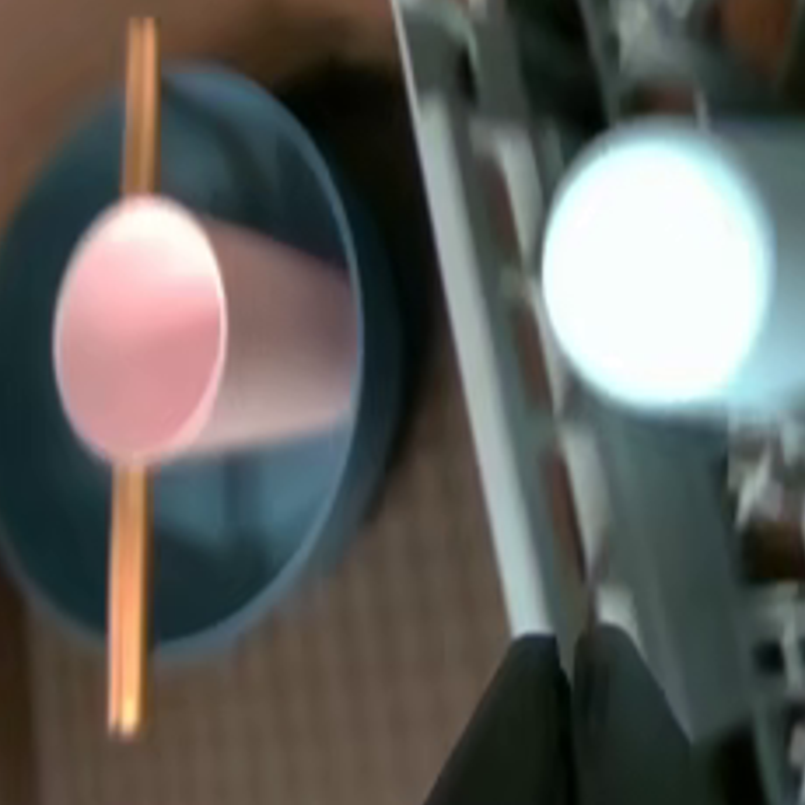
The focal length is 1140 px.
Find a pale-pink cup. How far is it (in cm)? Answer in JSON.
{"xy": [208, 323], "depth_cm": 33.4}
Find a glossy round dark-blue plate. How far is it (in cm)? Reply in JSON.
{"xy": [260, 509], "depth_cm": 41.6}
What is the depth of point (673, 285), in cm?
22.5
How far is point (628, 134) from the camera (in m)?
0.23
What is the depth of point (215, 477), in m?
0.43
